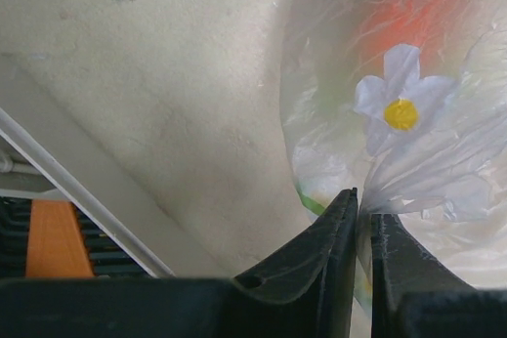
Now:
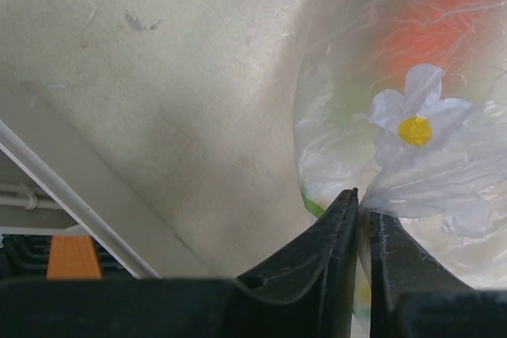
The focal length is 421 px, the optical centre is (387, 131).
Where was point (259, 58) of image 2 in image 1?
[240, 28]
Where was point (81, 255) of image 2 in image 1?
[62, 222]
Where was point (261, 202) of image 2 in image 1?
[246, 174]
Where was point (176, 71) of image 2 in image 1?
[157, 42]
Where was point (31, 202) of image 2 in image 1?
[6, 165]
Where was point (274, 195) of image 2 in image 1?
[258, 167]
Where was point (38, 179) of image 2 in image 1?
[0, 128]
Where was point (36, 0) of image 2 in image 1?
out of view
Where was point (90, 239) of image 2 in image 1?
[70, 206]
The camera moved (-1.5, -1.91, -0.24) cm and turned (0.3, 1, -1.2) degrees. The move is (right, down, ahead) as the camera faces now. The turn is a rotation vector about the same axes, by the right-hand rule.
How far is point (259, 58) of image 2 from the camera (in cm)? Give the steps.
In image 1: (240, 28)
Lens distortion: small
Corrected for the turn = (240, 28) rotated by (-0.3, -1, 1.2) degrees = (234, 27)
Disparity in y = 27 - 58 = -31 px
Pixels from centre = 27 - 131 = -104 px
Depth = (focal length * move down - pixels from centre * move ahead) / disparity = (421 * (-1.91) - (-104) * (-0.24)) / (-31) = (-804.11 - 24.96) / (-31) = -829.07 / (-31) = 26.7 cm
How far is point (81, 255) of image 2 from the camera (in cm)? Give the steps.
In image 1: (62, 222)
Lens distortion: too large to triangulate
Estimated depth ≈ 21.1 cm
